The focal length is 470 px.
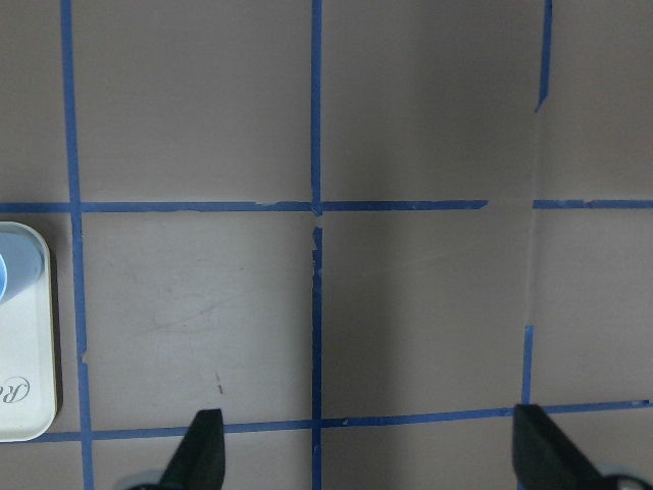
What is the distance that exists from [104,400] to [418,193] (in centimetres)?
39.8

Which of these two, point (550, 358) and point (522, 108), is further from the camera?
point (550, 358)

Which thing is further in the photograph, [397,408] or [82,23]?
[397,408]

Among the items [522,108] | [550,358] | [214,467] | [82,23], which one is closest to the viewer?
[214,467]

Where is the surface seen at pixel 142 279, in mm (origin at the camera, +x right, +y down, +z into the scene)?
(-192, 33, 487)

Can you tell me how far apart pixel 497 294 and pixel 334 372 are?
20.1 centimetres

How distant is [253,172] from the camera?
48.7 centimetres

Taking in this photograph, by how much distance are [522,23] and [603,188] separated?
0.659ft

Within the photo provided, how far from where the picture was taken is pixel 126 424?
0.501 metres

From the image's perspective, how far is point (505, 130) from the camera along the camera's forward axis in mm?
510

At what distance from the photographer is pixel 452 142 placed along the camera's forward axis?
505 millimetres

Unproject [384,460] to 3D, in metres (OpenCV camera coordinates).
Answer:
(0.062, 0.243, 0.537)

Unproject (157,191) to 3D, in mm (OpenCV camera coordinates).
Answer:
(-174, -56, 479)

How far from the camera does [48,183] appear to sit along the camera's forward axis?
46.7 centimetres

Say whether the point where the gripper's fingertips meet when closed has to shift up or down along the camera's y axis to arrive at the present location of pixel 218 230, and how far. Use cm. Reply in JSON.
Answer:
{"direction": "up", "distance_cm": 7.5}

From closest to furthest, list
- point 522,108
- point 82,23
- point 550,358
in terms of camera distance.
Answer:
1. point 82,23
2. point 522,108
3. point 550,358

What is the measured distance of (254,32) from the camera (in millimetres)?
472

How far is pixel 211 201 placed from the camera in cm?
48.6

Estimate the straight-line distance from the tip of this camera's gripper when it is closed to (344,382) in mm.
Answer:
373

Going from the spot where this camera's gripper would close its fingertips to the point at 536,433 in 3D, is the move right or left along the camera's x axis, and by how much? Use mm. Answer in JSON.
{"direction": "right", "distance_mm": 44}

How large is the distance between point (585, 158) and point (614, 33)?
0.138m

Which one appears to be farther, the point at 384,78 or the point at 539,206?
the point at 539,206

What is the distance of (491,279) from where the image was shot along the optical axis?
1.728ft

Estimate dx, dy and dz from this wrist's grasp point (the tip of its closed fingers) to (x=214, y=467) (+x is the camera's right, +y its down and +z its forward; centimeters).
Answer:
(-4.5, 0.5, -2.6)

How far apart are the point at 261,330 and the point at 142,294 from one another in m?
0.128

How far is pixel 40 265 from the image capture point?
463 millimetres

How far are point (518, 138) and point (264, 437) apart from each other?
0.427m
